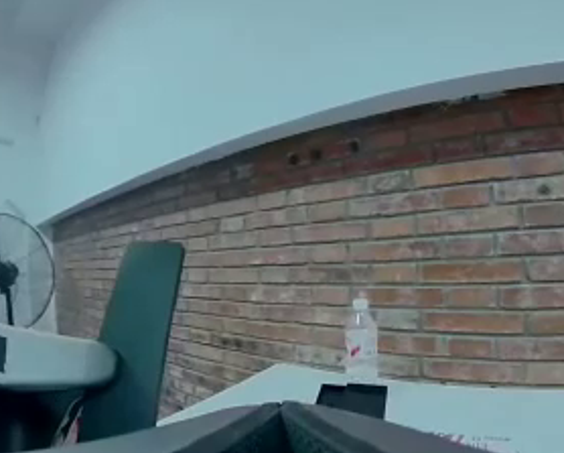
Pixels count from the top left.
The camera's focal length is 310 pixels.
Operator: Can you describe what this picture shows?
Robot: It shows a room with a brick wall below a pale upper wall, a white table holding a clear bottle and a dark object, a dark green upright panel, and a fan at the left edge.
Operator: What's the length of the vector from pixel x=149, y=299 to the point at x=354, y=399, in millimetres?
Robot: 409
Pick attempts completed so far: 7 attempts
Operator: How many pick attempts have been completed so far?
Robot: 7 attempts
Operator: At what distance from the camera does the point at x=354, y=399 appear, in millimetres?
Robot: 454
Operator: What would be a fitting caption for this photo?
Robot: A clear plastic bottle stands on a white table in front of a brick wall.
